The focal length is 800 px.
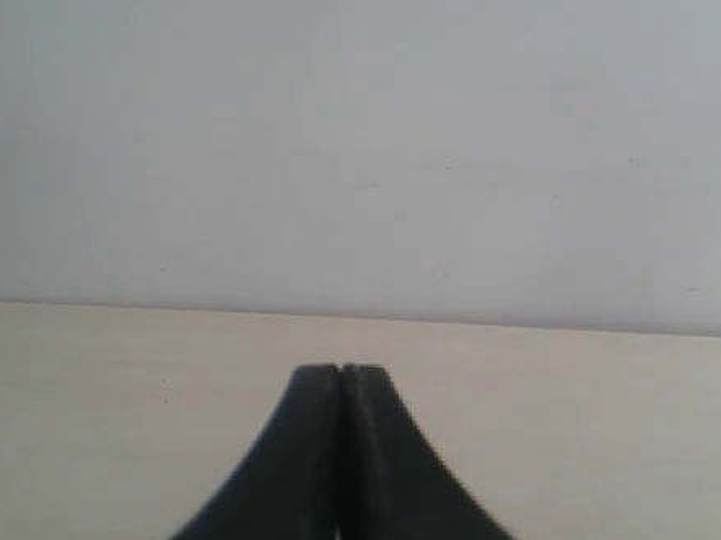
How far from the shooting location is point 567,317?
793mm

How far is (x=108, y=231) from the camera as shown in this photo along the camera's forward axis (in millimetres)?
704

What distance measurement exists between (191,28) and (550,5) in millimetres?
297

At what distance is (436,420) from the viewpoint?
0.593 metres

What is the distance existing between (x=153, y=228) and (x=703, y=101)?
19.65 inches

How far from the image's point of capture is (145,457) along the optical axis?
51.6cm

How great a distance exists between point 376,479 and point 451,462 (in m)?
0.477

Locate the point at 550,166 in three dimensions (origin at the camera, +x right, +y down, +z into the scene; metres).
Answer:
(0.171, -0.093, 0.722)

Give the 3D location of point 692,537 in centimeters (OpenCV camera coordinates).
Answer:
(20.0, 16.1, 50.9)

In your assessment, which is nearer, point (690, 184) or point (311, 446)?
point (311, 446)

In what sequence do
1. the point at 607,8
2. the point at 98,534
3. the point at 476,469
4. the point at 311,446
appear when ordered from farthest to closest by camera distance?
the point at 607,8
the point at 476,469
the point at 98,534
the point at 311,446

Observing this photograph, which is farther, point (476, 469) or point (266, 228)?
point (266, 228)

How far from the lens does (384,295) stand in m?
0.761

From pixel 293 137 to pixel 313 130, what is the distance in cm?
1.8

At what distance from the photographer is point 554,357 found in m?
0.715

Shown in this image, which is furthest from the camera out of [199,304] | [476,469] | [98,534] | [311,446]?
[199,304]

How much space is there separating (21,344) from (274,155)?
254mm

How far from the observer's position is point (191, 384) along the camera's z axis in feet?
1.979

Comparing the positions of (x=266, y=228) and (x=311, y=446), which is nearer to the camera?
(x=311, y=446)

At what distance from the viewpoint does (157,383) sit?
600 millimetres

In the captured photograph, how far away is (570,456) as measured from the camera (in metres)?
0.573

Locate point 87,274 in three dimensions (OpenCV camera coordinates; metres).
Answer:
(-0.246, 0.003, 0.719)
